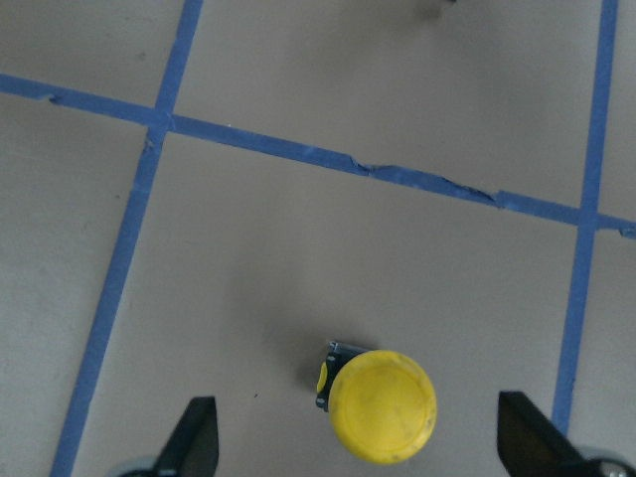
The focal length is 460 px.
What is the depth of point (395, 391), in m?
0.165
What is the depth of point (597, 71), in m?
0.265
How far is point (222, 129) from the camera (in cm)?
24.9
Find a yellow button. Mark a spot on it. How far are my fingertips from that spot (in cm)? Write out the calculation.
Where the fingertips would meet: pixel (354, 404), depth ≈ 16.0 cm
Yellow button: pixel (383, 404), depth ≈ 16.4 cm
Ahead = object depth - fingertip depth = 16.4 - 16.0 = 0.4 cm
Right of the fingertips ≈ 1.1 cm
Down from the fingertips ≈ 0.1 cm
Straight-line distance = √(ahead² + right² + down²) = √(0.4² + 1.1² + 0.1²) = 1.2 cm
